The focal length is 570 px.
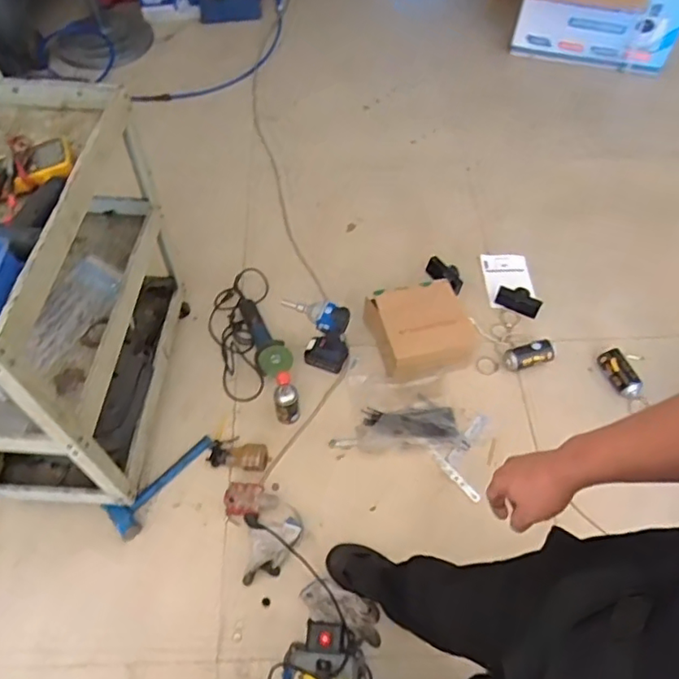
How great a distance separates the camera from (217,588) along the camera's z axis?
4.374 feet

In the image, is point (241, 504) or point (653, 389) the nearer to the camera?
point (241, 504)

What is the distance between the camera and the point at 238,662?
49.56 inches

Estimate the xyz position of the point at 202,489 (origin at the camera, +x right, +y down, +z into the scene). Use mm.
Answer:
(-349, 383, 1449)

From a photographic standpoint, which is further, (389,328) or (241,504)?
(389,328)

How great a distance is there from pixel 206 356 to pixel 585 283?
4.091 feet

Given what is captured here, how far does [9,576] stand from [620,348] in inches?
69.79

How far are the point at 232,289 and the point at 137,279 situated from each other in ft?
1.583

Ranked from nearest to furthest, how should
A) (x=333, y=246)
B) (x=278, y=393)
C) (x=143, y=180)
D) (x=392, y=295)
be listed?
(x=143, y=180) → (x=278, y=393) → (x=392, y=295) → (x=333, y=246)

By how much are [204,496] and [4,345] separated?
754mm

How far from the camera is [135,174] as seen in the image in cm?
133.8

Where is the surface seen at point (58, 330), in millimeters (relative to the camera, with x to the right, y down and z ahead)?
(-634, -20, 1264)

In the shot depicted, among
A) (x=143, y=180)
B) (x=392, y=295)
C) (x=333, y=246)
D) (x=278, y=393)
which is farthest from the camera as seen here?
(x=333, y=246)

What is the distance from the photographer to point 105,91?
45.40 inches

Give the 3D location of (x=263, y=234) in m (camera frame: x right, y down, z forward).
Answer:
(-0.257, -0.353, 1.901)

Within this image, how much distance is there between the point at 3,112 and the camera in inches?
46.02

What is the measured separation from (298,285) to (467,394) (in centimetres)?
65.1

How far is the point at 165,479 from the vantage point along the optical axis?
145.6 cm

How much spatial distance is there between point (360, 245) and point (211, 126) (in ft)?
2.414

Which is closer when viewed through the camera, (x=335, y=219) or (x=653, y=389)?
(x=653, y=389)

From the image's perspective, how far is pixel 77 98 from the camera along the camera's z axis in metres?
1.169

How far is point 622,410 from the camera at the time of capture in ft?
5.273

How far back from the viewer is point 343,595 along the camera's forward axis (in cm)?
129.7
